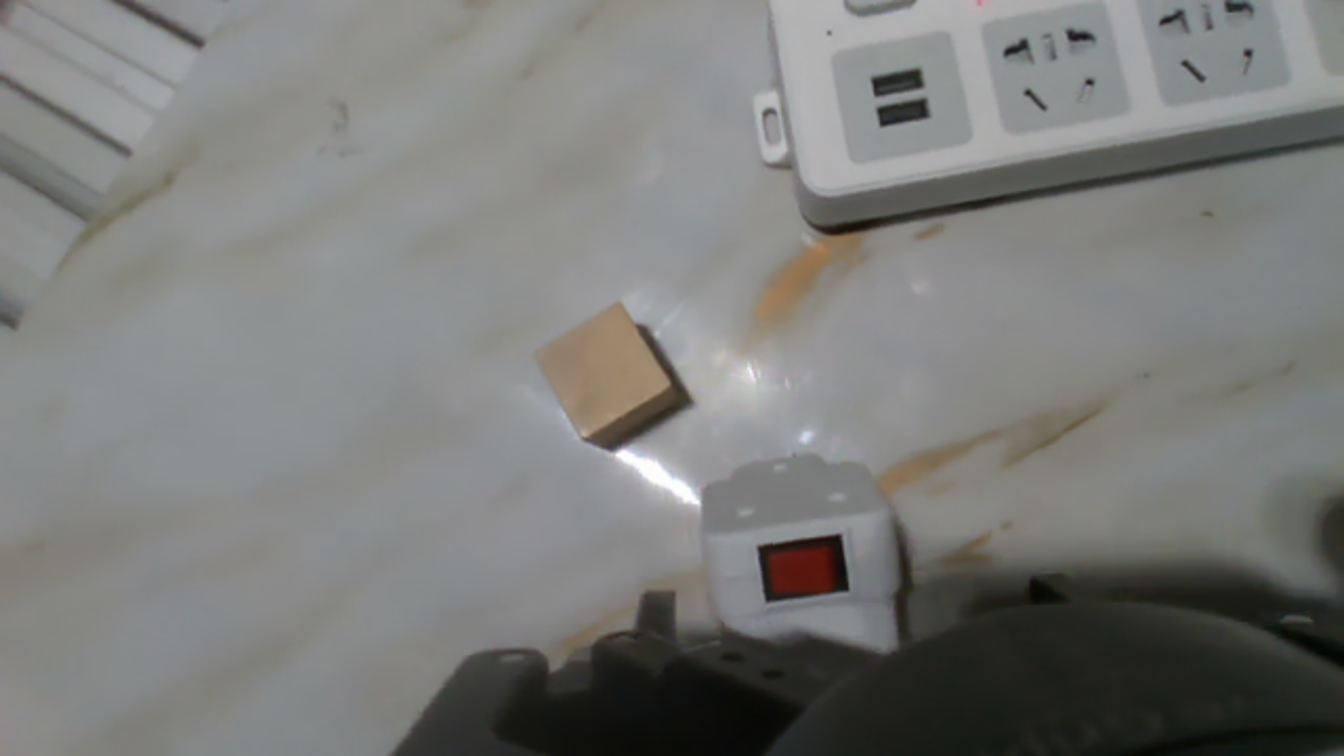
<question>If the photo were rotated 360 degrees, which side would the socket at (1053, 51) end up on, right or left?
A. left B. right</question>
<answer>B</answer>
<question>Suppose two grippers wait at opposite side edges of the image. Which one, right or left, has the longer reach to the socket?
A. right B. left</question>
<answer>B</answer>
